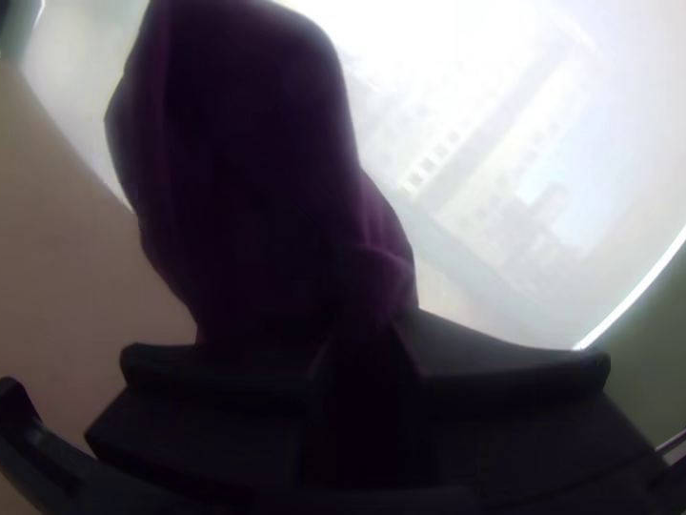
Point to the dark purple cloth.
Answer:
(244, 171)

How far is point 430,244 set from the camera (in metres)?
0.59

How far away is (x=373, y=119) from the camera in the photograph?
51.1cm

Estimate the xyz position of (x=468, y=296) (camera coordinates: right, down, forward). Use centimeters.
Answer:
(24.6, 8.1, 61.5)

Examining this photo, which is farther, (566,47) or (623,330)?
(623,330)

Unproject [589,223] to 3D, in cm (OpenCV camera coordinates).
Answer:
(46.4, -5.1, 49.0)

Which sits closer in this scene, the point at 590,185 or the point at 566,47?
the point at 566,47

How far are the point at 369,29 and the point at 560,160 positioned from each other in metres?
0.40

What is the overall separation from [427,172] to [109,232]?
1.688ft

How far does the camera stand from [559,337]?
0.61 m

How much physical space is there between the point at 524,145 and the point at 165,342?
604 millimetres

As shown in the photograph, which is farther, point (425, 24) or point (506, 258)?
point (506, 258)

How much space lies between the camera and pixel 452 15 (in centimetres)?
39.7

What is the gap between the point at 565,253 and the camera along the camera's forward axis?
52.7 cm

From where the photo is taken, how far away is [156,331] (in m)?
0.34

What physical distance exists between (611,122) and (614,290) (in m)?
0.36

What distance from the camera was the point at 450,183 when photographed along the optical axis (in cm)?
53.0

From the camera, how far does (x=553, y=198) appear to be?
0.49 metres
